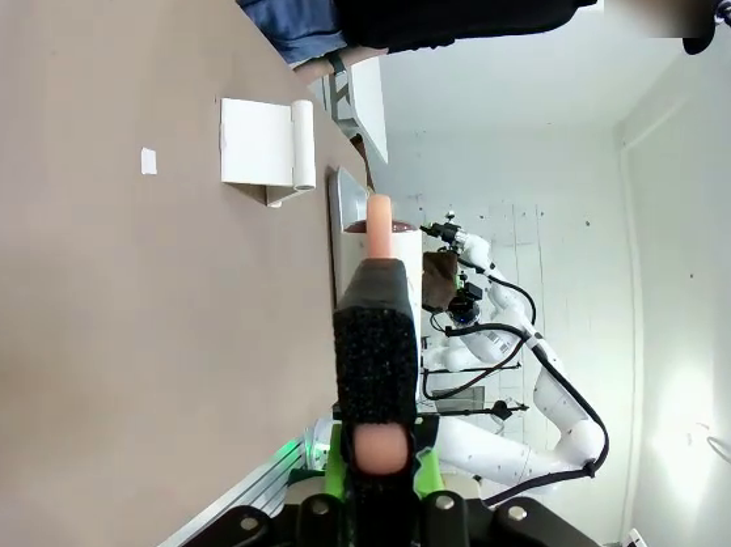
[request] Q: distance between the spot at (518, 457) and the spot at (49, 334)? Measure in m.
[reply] They're about 1.047 m apart.
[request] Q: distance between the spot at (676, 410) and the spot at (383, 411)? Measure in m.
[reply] They're about 3.753 m apart.
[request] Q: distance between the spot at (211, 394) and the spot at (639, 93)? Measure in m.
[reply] They're about 4.026 m apart.
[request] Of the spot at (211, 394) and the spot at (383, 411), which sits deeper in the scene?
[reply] The spot at (211, 394), by depth.
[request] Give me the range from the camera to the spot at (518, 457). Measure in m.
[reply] Approximately 1.038 m.
